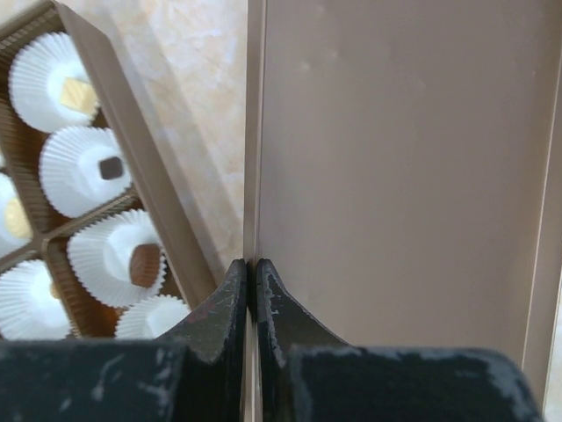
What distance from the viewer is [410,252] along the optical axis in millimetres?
150

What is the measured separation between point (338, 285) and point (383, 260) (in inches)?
0.78

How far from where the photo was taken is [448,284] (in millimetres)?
157

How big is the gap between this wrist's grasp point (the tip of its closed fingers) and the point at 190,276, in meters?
0.139

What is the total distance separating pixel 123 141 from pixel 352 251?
0.648 feet

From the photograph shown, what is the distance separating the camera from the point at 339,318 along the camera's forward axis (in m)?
0.148

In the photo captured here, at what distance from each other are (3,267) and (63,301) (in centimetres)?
6.7

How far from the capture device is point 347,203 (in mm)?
142

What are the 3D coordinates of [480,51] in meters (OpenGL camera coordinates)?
(0.079, 0.063, -0.153)

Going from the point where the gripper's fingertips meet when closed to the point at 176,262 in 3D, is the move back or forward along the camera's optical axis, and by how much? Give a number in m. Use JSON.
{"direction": "forward", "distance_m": 0.116}

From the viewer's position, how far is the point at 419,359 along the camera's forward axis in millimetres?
34

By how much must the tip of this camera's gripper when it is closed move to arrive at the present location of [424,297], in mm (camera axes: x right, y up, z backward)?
(68, -13, -6)

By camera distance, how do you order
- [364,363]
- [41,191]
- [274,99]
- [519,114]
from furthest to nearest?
[41,191]
[519,114]
[274,99]
[364,363]

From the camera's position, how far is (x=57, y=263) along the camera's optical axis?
11.42 inches

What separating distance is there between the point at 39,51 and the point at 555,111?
14.06 inches

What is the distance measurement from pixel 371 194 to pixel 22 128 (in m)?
0.309

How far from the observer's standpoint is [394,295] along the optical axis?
0.151 m

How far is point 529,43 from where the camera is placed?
159 mm

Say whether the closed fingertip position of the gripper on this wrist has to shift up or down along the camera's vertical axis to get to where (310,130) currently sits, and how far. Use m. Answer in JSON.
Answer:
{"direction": "up", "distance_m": 0.050}

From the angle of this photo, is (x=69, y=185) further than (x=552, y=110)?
Yes

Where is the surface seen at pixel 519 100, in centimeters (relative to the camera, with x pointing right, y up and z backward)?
(9.8, 4.5, -15.9)

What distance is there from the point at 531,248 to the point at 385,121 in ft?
0.289

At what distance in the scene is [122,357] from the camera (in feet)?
0.106

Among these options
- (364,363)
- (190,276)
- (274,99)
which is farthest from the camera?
(190,276)

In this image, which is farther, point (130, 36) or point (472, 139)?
point (130, 36)

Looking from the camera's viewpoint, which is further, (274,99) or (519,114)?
(519,114)

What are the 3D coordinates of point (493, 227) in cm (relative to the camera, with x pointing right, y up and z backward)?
(8.7, -0.7, -15.9)
